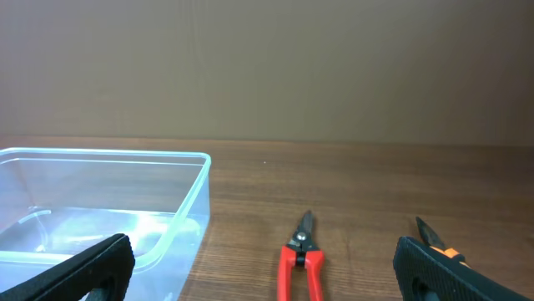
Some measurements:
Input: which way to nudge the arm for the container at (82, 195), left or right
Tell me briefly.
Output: The container at (82, 195) is positioned to the gripper's left.
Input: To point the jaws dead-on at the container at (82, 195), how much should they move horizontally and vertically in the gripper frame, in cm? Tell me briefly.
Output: Move the gripper 26.9 cm left and 15.3 cm down.
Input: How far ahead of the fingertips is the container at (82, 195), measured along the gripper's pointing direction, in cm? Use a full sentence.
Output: For the fingertips to be even with the container at (82, 195), the arm must advance 25.6 cm.
